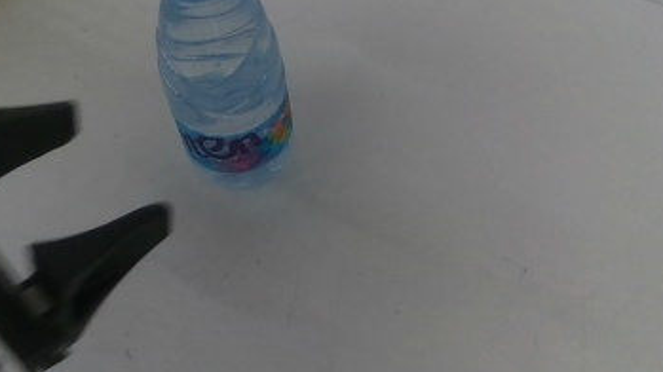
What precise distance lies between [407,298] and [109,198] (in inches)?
7.33

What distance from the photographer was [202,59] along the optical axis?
0.42 metres

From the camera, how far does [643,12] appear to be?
0.58 m

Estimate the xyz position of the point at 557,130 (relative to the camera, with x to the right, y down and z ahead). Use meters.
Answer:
(0.135, -0.033, 0.530)

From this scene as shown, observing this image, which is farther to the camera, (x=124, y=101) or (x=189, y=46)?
(x=124, y=101)

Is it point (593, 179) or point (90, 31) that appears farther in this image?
point (90, 31)

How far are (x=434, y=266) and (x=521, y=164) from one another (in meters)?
0.09

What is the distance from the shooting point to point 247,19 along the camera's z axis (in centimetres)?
41.9

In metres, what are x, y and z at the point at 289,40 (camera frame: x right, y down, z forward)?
(-0.028, -0.096, 0.570)

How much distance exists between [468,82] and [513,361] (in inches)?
7.26

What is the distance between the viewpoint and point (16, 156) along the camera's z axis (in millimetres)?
401

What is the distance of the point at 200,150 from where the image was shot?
476 millimetres

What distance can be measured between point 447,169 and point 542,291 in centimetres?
9.1

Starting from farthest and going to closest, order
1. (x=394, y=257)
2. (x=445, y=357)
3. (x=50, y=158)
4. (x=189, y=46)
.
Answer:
1. (x=50, y=158)
2. (x=394, y=257)
3. (x=445, y=357)
4. (x=189, y=46)

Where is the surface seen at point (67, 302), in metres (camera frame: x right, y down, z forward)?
(-0.103, 0.046, 0.328)

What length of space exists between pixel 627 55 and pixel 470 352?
0.23 metres

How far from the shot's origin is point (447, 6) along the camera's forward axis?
1.913ft

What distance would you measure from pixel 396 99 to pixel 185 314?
0.19 meters

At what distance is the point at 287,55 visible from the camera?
0.56 meters

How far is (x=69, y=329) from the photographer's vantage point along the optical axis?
13.00 inches

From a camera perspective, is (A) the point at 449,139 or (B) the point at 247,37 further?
(A) the point at 449,139

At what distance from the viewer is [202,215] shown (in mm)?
499

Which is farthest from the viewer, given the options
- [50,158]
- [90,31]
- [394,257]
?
[90,31]
